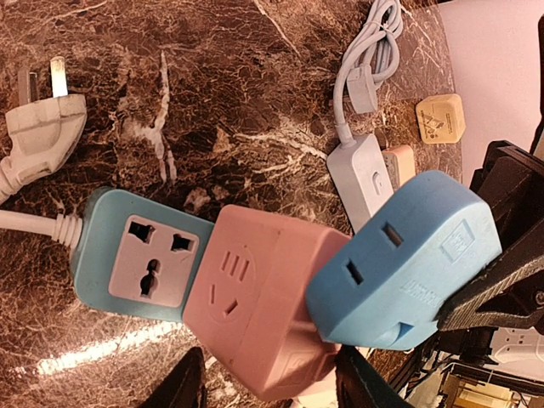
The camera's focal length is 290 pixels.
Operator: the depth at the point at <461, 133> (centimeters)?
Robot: 31.8
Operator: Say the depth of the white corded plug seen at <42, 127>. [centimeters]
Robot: 8.3
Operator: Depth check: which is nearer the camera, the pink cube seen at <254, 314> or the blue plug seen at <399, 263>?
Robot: blue plug
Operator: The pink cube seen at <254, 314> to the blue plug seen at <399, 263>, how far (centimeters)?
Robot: 5.1
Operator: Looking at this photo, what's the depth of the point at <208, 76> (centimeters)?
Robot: 15.3
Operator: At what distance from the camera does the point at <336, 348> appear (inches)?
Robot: 3.5
